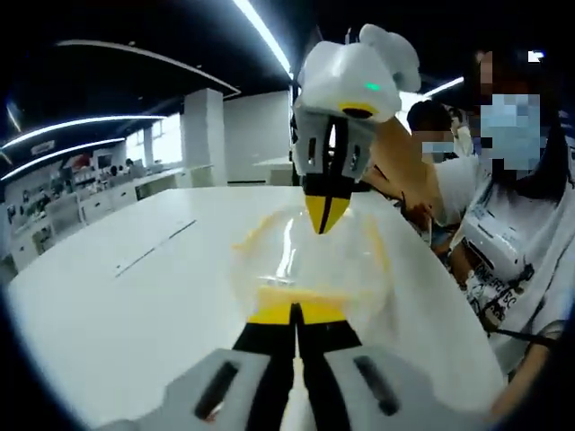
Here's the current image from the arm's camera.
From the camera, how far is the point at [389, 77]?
The point at [389, 77] sits about 0.078 metres away.
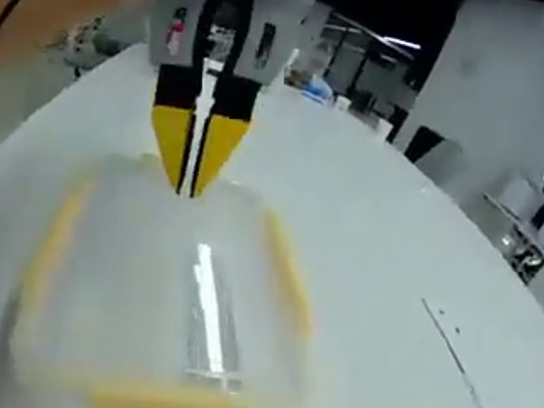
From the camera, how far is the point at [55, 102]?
The point at [55, 102] sits about 0.544 metres away.
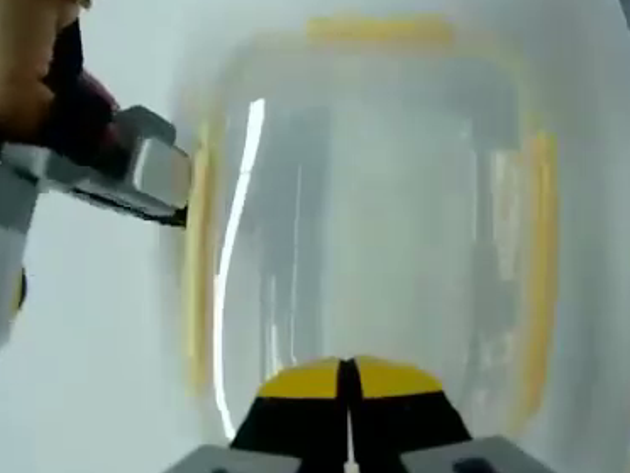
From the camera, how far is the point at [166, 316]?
The point at [166, 316] sits about 0.226 metres away.
